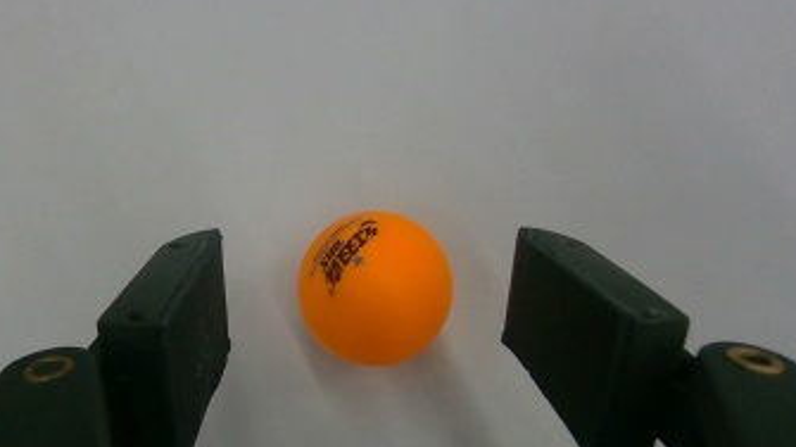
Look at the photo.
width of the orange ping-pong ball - 0.039 m
